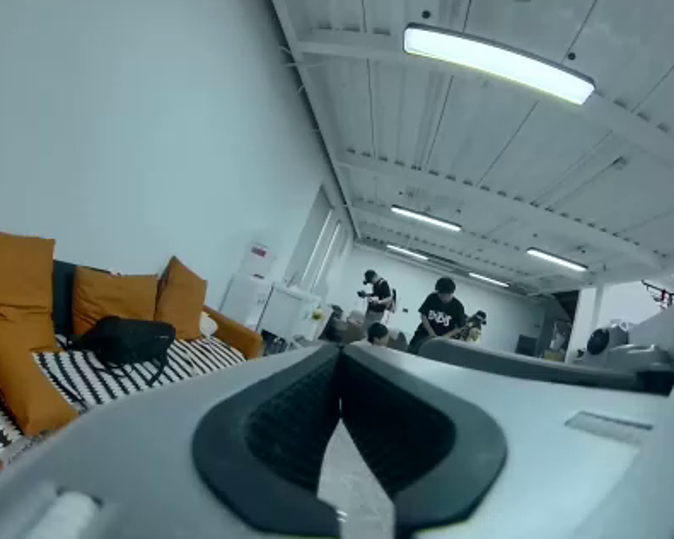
**Question:** Tell me which of the surface at x=437, y=150 and the surface at x=166, y=19 sits nearer to the lens.
**Answer:** Pretty sure it's the surface at x=166, y=19.

**Question:** How far is the surface at x=244, y=297 from the surface at x=256, y=231 (m)?
**Answer:** About 0.68m apart.

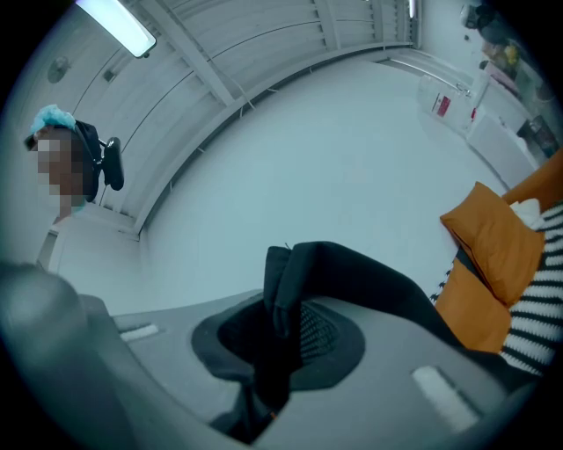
**Question:** Tell me which of the surface at x=161, y=252 and the surface at x=254, y=183 sits nearer to the lens.
**Answer:** Pretty sure it's the surface at x=254, y=183.

**Question:** How far is the surface at x=195, y=135 from the surface at x=232, y=267 (m)?
**Answer:** About 1.39m apart.

